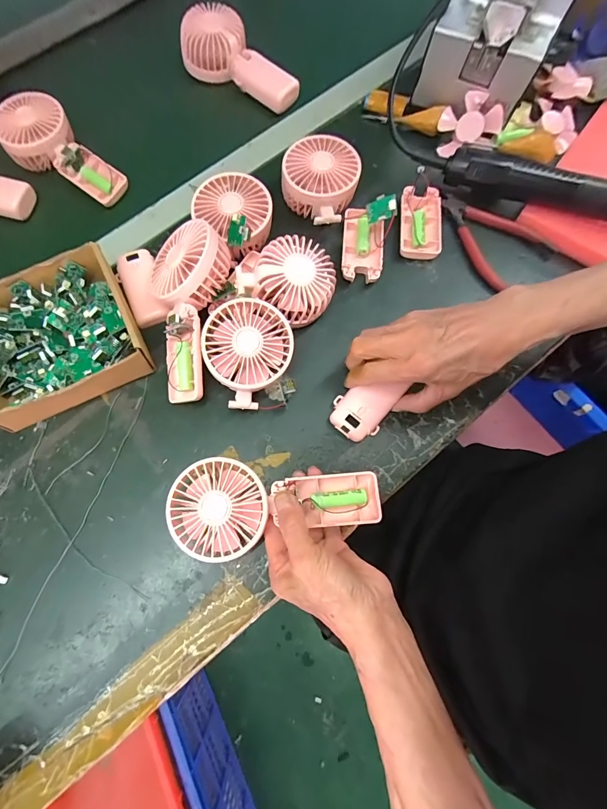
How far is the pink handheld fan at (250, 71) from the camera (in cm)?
49.0
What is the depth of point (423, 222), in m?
0.42
